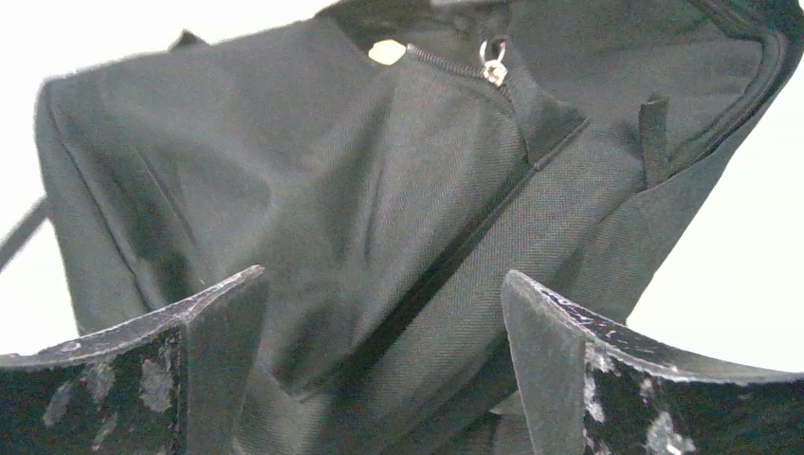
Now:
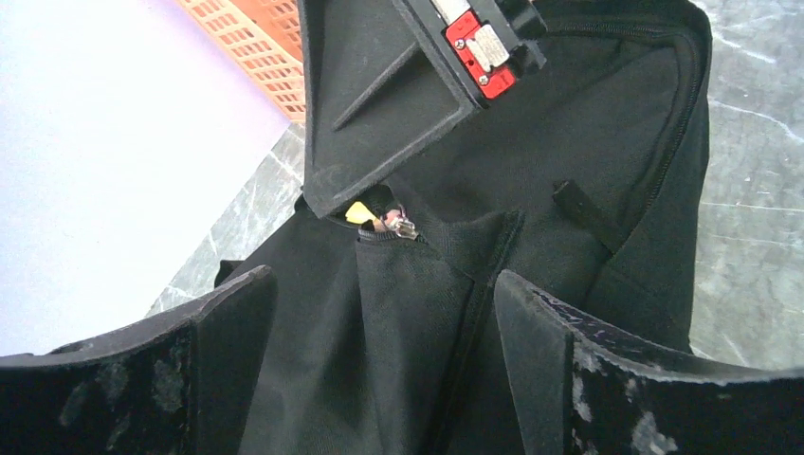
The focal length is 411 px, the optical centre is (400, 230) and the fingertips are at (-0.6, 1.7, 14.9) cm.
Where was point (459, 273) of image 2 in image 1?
[522, 139]
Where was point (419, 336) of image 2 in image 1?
[453, 188]
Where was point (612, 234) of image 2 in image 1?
[658, 168]
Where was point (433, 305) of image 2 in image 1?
[484, 161]
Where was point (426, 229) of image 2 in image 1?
[514, 83]
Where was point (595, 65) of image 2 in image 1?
[669, 31]
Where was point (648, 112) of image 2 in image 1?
[719, 89]
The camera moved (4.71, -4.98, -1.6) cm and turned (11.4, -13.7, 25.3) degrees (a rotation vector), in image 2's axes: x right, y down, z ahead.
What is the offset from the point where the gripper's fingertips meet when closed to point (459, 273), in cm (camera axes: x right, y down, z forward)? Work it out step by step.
Same point in image 1: (522, 139)
Lens distortion: small
Corrected for the turn = (522, 139) rotated by (-11.4, 13.7, -25.3) degrees = (591, 148)
Disparity in x = 591 - 459 = 132 px
Pixels from centre = 591 - 400 = 191 px
Depth = (focal length × move right - pixels from centre × move ahead) / disparity = (411 × 4.71 - 191 × (-1.6)) / 132 = (1935.81 - (-305.6)) / 132 = 2241.41 / 132 = 17.0 cm
Right of the camera = (x - centre x) × depth / focal length = (459 - 400) × 17.0 / 411 = 2.4 cm
Down from the camera = (y - centre y) × depth / focal length = (273 - 230) × 17.0 / 411 = 1.8 cm
From the fingertips = (right, down, depth) - fingertips = (2.4, 1.8, 17.0) - (-0.6, 1.7, 14.9) = (3.0, 0.1, 2.1) cm
Is that point where the fingertips would close? maybe
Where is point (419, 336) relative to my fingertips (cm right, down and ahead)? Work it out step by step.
Same point in image 1: (453, 188)
Lens distortion: small
Corrected for the turn = (453, 188) rotated by (-11.4, 13.7, -25.3) degrees = (548, 226)
Disparity in x = 548 - 419 = 129 px
Pixels from centre = 548 - 400 = 148 px
Depth = (focal length × move right - pixels from centre × move ahead) / disparity = (411 × 4.71 - 148 × (-1.6)) / 129 = (1935.81 - (-236.8)) / 129 = 2172.61 / 129 = 16.8 cm
Right of the camera = (x - centre x) × depth / focal length = (419 - 400) × 16.8 / 411 = 0.8 cm
Down from the camera = (y - centre y) × depth / focal length = (336 - 230) × 16.8 / 411 = 4.3 cm
From the fingertips = (right, down, depth) - fingertips = (0.8, 4.3, 16.8) - (-0.6, 1.7, 14.9) = (1.4, 2.6, 1.9) cm
Is that point where the fingertips would close? no
